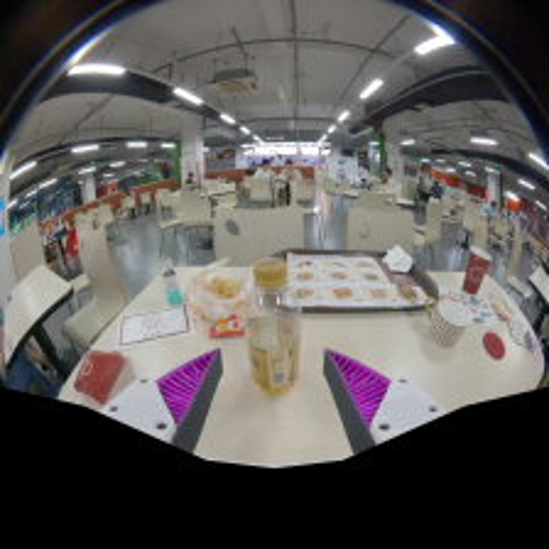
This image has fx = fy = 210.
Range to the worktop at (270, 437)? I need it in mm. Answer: about 195 millimetres
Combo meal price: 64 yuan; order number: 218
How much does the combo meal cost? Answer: 64 yuan
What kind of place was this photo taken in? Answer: It looks like a large indoor food court or canteen with many tables and chairs.
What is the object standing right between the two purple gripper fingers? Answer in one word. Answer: Bottle
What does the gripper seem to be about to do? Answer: It seems to be about to grasp the bottle standing between its two fingers.
